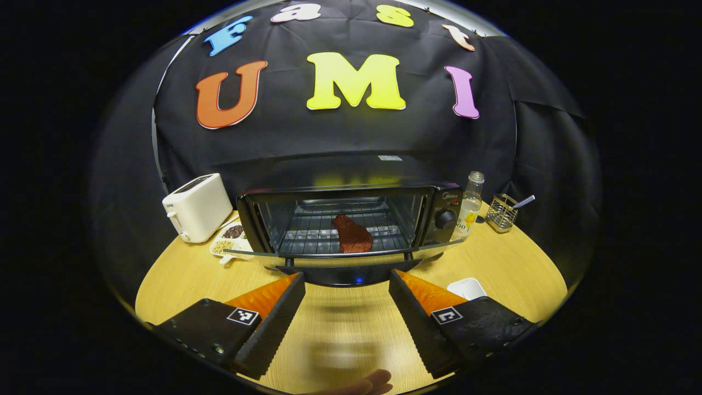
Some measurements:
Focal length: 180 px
What distance is the electric oven located at [337, 175] from the camera at?
Answer: 25.4 centimetres
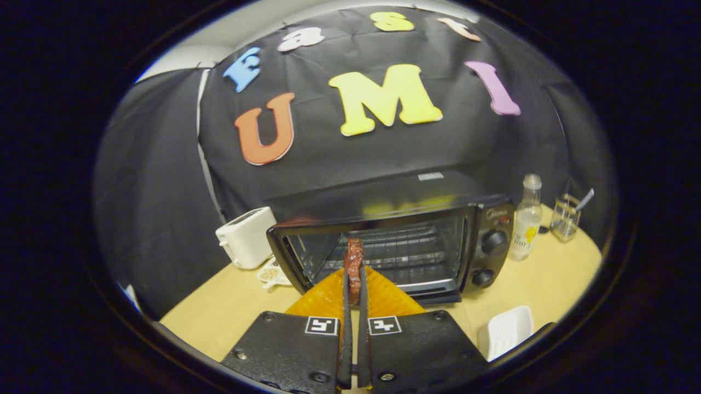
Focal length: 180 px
What distance is the surface at [481, 232] from the camera at?
Answer: 16.9 centimetres
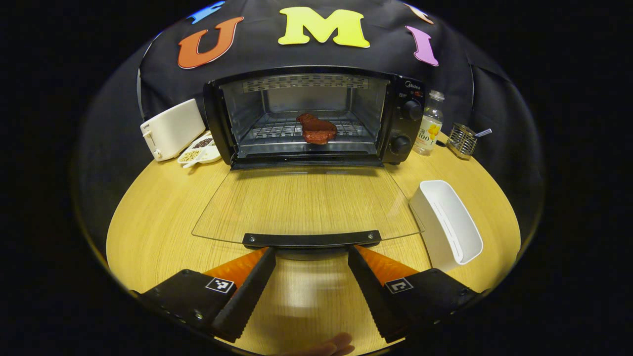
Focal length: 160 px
What distance is the small bottle located at [429, 126] from the camera at?
Answer: 26.1 centimetres
